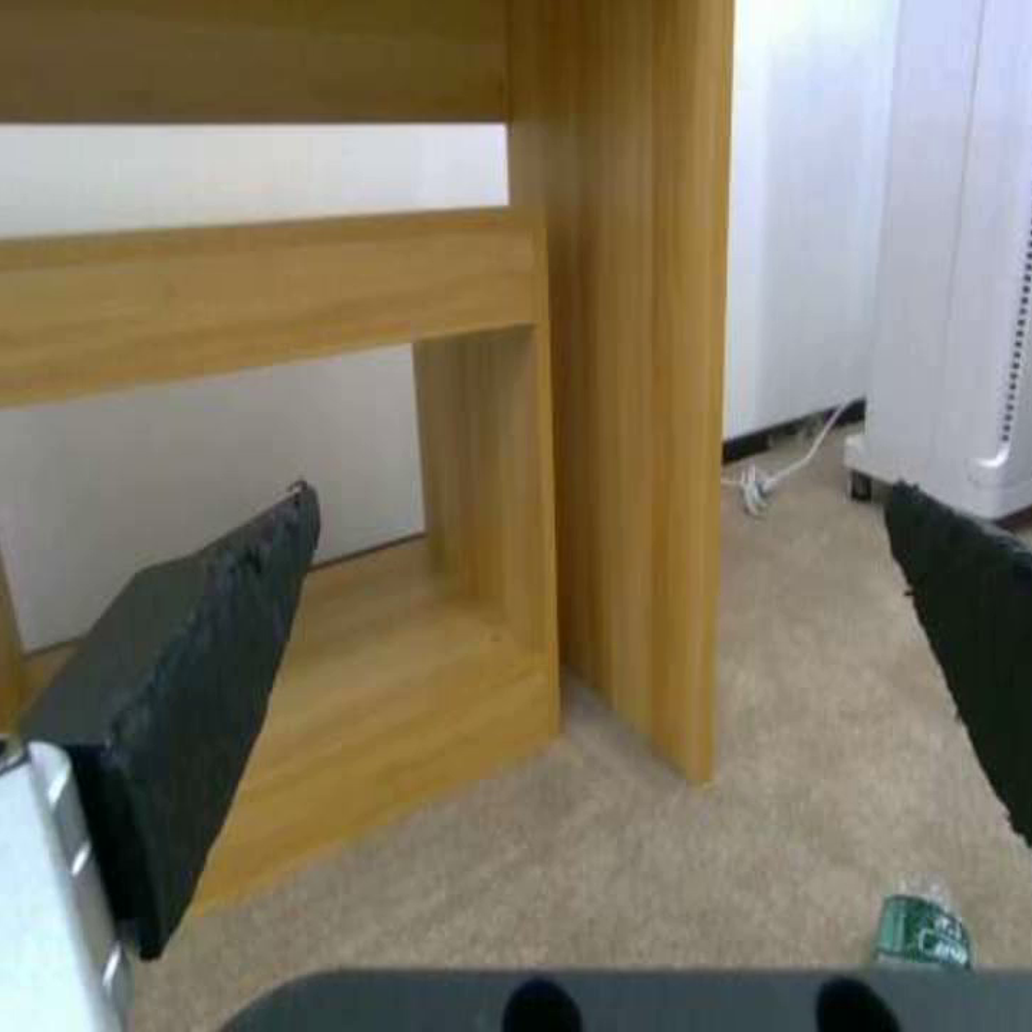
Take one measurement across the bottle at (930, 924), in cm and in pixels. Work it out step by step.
Actual size ≈ 6.6 cm
Edge pixels: (879, 922), (965, 926)
Apparent size = √((965 − 879)² + (926 − 922)²) = 86 px
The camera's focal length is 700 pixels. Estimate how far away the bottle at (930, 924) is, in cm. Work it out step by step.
Distance from the camera = focal length × actual size / apparent size = 700 × 6.6 / 86 = 53.7 cm
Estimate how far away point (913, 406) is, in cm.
128.1
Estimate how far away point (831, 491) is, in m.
1.489
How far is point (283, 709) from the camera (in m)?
0.747
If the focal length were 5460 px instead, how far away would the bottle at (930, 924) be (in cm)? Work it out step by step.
Distance from the camera = focal length × actual size / apparent size = 5460 × 6.6 / 86 = 419.0 cm
